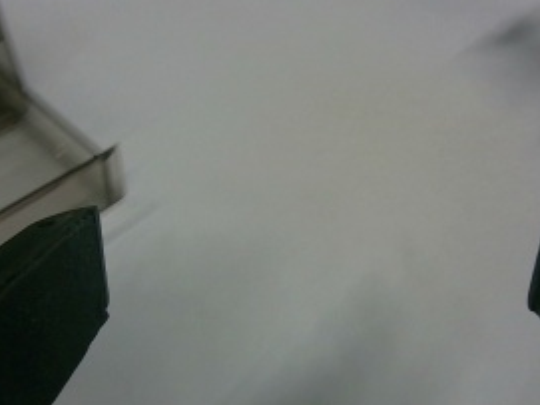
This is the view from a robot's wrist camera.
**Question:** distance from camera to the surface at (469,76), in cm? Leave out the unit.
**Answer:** 29.9

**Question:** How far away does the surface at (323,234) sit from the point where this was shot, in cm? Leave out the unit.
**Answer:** 19.5

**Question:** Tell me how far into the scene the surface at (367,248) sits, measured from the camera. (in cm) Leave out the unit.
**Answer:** 19.4

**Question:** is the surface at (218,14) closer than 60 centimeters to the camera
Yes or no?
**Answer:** yes

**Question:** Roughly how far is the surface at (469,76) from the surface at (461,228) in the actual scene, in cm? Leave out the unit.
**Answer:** 14.1

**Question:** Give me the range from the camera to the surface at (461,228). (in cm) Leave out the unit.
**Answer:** 21.0

